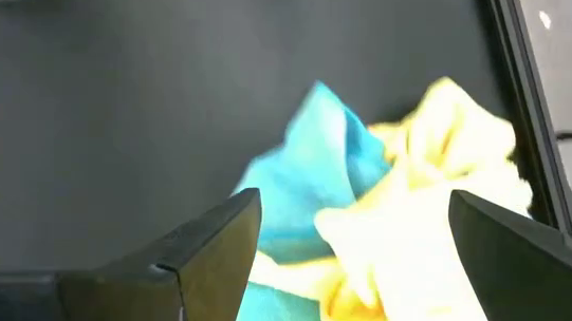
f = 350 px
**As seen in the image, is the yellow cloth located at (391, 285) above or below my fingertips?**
below

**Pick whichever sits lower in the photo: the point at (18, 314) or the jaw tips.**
the point at (18, 314)

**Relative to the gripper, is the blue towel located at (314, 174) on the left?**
yes

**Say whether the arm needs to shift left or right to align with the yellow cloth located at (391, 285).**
right

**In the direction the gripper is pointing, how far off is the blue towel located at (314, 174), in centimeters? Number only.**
11.1

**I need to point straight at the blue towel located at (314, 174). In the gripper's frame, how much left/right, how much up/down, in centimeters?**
1.9 left, then 4.4 down

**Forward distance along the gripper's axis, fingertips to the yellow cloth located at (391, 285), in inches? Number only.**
2.3

